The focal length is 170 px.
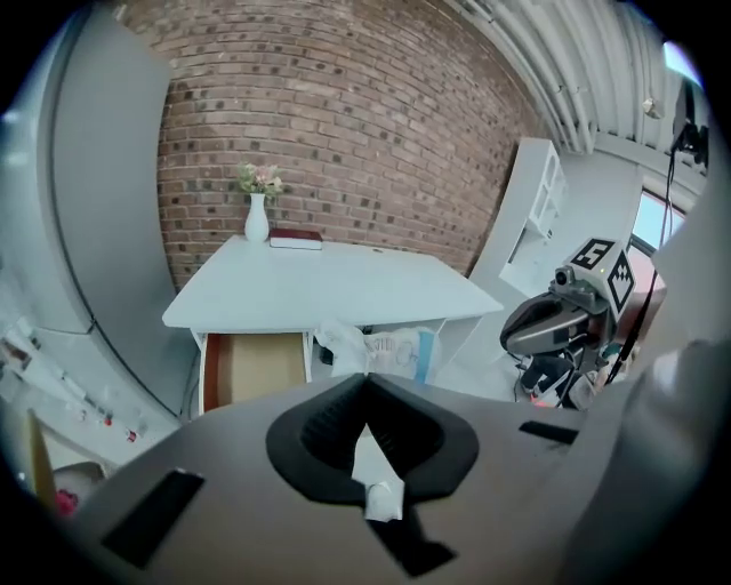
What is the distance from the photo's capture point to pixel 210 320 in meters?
0.302

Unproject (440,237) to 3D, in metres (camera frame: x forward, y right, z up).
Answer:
(1.220, 0.572, 0.406)

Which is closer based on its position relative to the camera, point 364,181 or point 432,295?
point 432,295

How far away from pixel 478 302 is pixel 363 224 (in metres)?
0.734

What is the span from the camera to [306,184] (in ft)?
2.425

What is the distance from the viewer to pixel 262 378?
1.573 feet

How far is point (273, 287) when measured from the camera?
46.5 centimetres

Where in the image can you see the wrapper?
(340, 342)

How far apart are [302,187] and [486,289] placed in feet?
5.227

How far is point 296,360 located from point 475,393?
4.665ft

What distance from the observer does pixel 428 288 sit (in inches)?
28.39

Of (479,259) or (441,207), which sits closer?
(441,207)

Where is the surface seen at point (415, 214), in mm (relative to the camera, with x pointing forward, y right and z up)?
(1041, 325, 494)

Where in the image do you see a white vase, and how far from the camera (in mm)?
(257, 217), 652 mm

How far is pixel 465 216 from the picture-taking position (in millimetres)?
1197

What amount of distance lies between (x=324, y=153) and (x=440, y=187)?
752mm

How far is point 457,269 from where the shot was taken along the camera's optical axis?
1505 mm

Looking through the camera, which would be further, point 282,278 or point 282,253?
point 282,253

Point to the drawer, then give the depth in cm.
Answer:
[255, 365], 49.3 cm

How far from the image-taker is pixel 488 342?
1309 mm
